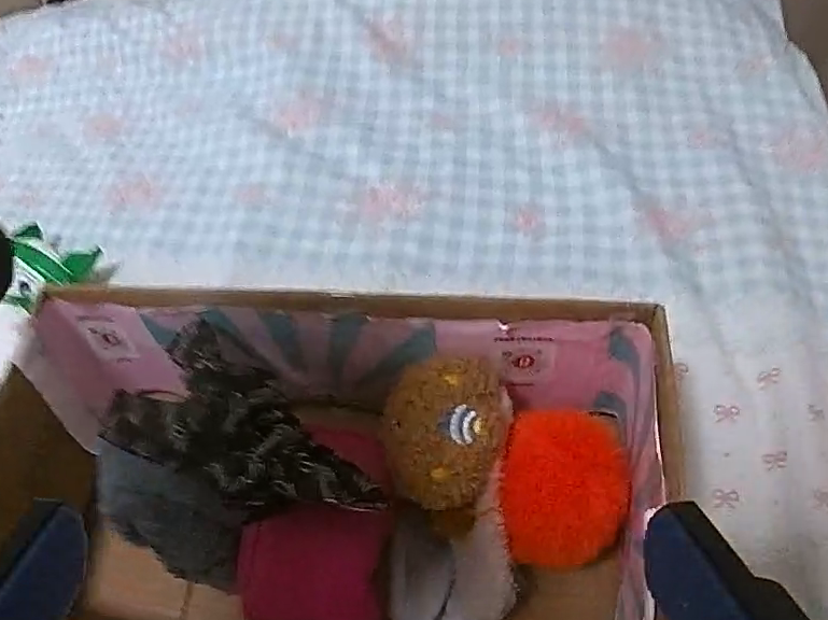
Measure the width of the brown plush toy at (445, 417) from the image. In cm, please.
5.4 centimetres
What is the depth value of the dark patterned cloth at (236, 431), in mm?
270 millimetres
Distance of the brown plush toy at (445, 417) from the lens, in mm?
282 millimetres
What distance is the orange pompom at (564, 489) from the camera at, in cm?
27.0 centimetres
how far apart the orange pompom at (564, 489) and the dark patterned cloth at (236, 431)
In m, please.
0.143 metres
